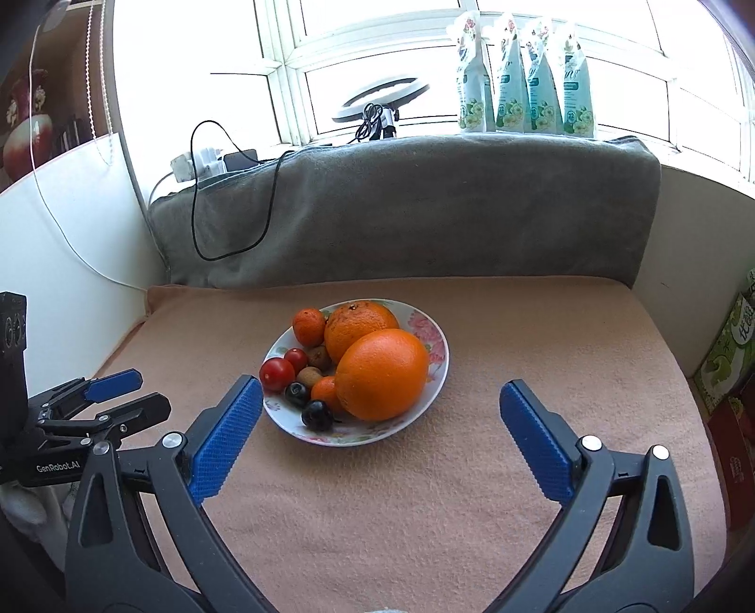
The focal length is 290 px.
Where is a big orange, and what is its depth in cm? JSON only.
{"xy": [382, 375], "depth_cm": 18.7}
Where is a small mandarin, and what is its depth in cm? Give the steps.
Location: (309, 327)
Endpoints: (304, 309), (316, 346)
Size in pixels = sqrt((316 - 304)**2 + (346 - 309)**2) = 39 px
Actual size ~ 3.9 cm
Depth = focal length * actual size / size in pixels = 290 * 3.9 / 39 = 29.0 cm
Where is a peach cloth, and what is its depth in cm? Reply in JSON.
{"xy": [425, 495], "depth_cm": 16.8}
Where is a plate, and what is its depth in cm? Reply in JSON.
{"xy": [437, 352], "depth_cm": 25.4}
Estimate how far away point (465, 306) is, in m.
0.327
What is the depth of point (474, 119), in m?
0.387
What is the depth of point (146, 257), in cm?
45.1
